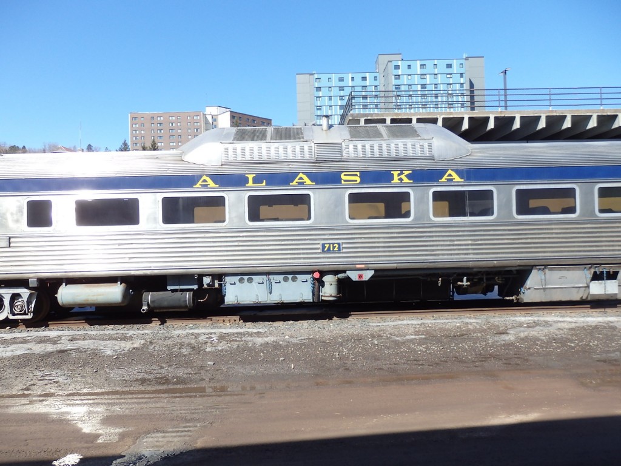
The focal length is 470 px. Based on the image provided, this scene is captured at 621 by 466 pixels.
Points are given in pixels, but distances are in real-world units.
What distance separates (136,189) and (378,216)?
14.8 feet

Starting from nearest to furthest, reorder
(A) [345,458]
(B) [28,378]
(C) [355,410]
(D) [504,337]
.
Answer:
1. (A) [345,458]
2. (C) [355,410]
3. (B) [28,378]
4. (D) [504,337]

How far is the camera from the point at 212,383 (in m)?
6.01

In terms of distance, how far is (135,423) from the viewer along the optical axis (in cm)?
490

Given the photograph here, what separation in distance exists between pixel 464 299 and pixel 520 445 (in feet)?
22.5

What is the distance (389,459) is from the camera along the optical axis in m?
4.04

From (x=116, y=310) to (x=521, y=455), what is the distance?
8.37 metres

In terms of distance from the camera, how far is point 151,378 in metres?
6.20

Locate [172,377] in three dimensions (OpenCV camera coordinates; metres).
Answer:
(-1.81, 1.90, 6.21)

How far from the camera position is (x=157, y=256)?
28.7 feet

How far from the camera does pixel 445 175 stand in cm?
894

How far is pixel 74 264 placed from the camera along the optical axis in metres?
8.70

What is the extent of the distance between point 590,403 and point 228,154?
6721mm

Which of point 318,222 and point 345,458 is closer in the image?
point 345,458

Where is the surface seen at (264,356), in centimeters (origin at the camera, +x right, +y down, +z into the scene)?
(-68, 180, 693)

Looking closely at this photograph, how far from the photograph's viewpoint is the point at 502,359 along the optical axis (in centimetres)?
657

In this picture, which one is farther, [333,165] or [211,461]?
[333,165]

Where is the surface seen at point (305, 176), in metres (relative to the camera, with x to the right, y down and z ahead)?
(-0.10, -1.05, 8.81)

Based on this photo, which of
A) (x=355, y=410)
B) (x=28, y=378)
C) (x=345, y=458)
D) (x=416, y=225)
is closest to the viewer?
(x=345, y=458)

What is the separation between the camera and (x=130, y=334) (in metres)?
8.23

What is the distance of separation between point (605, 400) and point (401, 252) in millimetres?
4263

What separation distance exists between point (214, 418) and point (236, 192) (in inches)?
184

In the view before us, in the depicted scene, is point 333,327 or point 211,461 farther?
point 333,327
